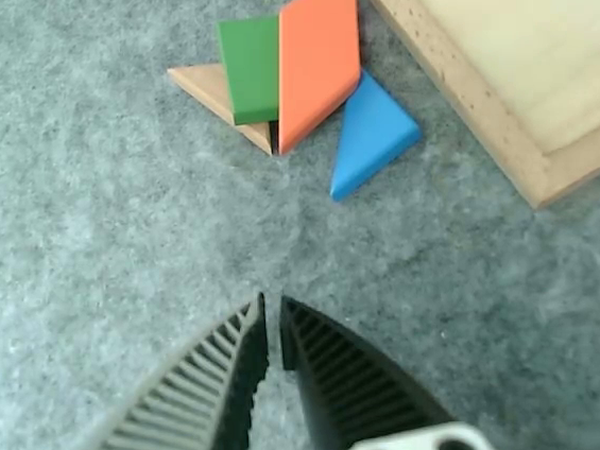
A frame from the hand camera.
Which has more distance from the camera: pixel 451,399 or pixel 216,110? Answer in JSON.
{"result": "pixel 216,110"}
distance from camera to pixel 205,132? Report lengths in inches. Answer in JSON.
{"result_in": 6.1}
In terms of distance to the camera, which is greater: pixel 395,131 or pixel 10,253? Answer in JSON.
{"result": "pixel 10,253"}
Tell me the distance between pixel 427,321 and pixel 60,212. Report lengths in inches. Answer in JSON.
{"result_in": 4.9}
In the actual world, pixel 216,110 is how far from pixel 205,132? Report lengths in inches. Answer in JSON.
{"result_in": 0.3}
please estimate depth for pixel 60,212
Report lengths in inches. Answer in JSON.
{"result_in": 6.4}
